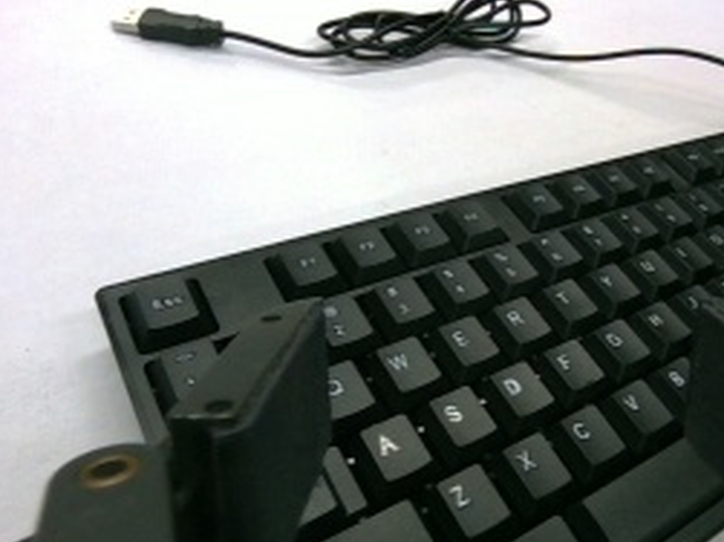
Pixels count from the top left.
What is the depth value of the spot at pixel (85, 428)? In inches, please. Number only. 6.5
Which of the two, the spot at pixel (638, 122) or the spot at pixel (690, 537), is further from the camera? spot at pixel (638, 122)
For my depth test, please say which of the spot at pixel (460, 505) and the spot at pixel (491, 203) is the farther object. spot at pixel (491, 203)
Distance to the spot at pixel (336, 102) exceeds distance to the spot at pixel (62, 332) by how much? In inches, please. Number only. 3.9
From the spot at pixel (638, 122), how far is the spot at pixel (460, 505)? In inches, please. Number only. 9.6
